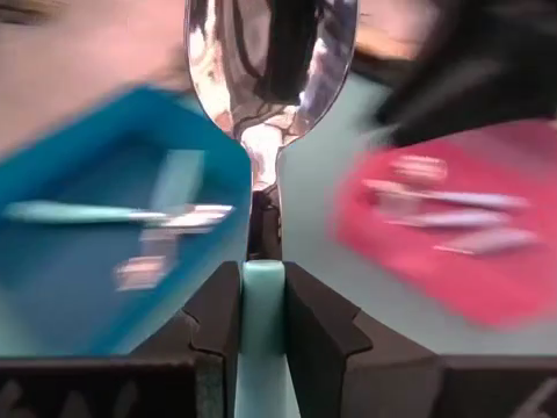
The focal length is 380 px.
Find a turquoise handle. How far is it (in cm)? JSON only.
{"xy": [37, 210], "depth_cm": 35.5}
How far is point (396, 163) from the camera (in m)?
0.444
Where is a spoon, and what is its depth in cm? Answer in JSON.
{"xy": [269, 48], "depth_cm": 10.0}
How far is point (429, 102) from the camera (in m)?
0.182
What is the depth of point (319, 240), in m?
0.373
